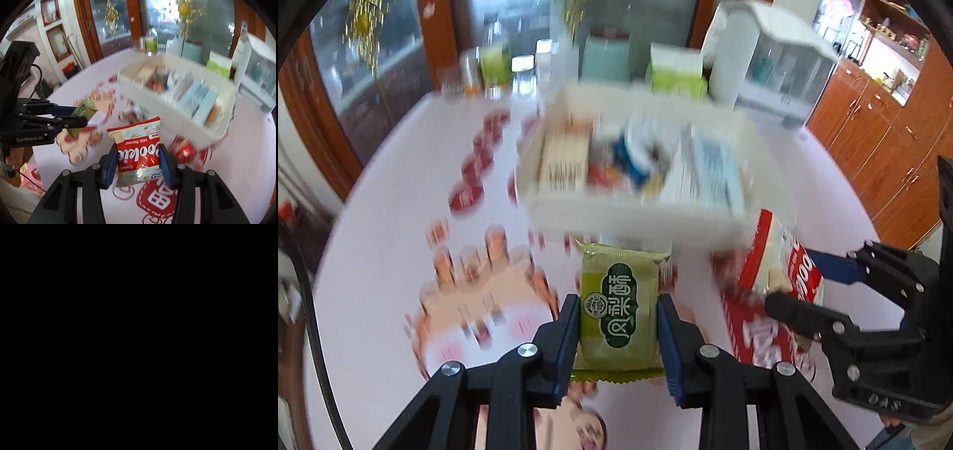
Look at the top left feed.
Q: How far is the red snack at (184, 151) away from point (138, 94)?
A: 168 mm
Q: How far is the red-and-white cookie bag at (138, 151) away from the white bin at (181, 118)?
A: 115 mm
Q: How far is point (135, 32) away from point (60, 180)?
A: 839 mm
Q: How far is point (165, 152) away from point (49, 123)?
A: 140 mm
